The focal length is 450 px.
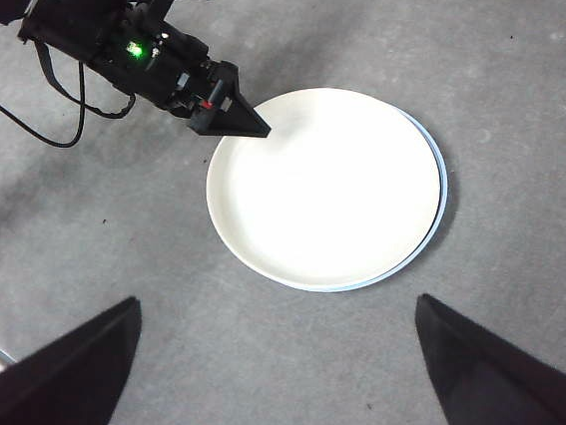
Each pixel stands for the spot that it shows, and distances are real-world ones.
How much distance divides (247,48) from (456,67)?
0.787 ft

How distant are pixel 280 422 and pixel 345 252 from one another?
0.14 meters

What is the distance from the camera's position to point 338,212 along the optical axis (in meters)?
0.41

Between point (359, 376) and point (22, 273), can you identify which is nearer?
point (359, 376)

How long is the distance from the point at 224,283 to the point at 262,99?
21.3 cm

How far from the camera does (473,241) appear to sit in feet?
1.24

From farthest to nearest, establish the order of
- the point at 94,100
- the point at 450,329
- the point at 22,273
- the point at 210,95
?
the point at 94,100, the point at 22,273, the point at 210,95, the point at 450,329

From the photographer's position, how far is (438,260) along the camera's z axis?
0.38 meters

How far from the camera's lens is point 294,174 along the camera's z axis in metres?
0.44

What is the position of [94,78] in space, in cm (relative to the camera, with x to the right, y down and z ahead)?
(-24.2, -17.3, 57.5)

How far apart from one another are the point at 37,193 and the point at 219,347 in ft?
0.95

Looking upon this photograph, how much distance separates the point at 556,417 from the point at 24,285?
490 millimetres

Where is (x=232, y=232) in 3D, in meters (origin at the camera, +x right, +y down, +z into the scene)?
(-0.046, 0.019, 0.410)

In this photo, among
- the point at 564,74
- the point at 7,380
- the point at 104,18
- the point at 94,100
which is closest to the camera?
the point at 7,380

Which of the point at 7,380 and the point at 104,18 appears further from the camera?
the point at 104,18

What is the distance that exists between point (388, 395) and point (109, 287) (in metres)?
0.27

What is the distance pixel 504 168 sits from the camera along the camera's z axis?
399 millimetres

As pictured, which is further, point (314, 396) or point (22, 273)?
point (22, 273)

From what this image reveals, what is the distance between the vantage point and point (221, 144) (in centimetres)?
45.5

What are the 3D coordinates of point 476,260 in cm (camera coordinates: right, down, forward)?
(15.7, 3.9, 36.9)

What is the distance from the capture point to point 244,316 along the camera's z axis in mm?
391

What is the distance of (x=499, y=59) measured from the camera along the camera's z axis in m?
0.45

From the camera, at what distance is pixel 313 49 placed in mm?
515
